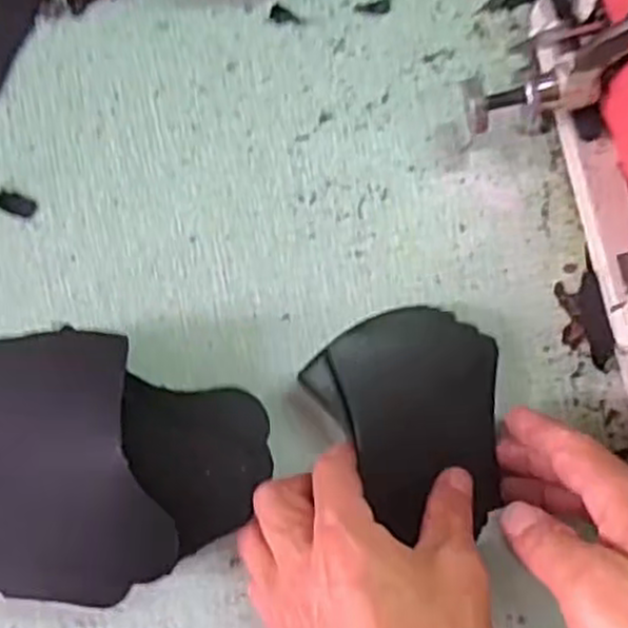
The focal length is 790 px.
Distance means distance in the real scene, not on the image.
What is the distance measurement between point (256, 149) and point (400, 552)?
0.209 m

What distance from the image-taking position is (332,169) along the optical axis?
1.301ft

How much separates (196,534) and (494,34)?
28.1 centimetres

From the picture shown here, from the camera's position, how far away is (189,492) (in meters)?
0.346

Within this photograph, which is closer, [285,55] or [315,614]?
[315,614]

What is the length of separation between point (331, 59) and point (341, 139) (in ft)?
0.134

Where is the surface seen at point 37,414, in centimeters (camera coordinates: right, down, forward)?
(-12.0, 4.4, 34.4)

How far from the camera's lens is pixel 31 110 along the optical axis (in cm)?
40.3

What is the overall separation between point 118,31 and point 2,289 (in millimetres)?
142

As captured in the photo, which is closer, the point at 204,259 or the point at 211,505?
the point at 211,505

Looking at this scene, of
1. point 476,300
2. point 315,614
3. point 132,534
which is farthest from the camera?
point 476,300

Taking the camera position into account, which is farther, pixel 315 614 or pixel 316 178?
pixel 316 178

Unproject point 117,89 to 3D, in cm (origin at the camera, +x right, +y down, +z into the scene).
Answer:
(-9.9, -11.3, 40.4)

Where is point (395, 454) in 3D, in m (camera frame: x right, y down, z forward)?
(0.036, 0.063, 0.350)

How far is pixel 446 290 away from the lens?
38.8 cm

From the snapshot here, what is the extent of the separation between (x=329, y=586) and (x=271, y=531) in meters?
0.044

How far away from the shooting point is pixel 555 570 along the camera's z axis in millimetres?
277

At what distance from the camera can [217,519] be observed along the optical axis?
349 mm

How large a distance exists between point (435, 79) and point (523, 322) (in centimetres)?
12.9

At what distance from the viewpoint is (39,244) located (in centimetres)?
39.7

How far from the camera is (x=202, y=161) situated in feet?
1.307

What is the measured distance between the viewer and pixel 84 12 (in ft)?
1.330

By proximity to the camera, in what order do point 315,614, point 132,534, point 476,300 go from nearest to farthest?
point 315,614 < point 132,534 < point 476,300
